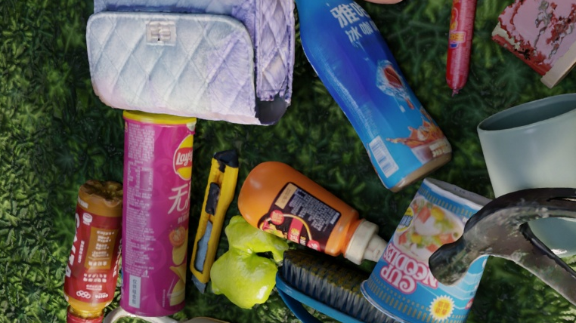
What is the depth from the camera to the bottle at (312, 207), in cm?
64.3
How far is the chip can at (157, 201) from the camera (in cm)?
71.9
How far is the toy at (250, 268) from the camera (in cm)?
70.4
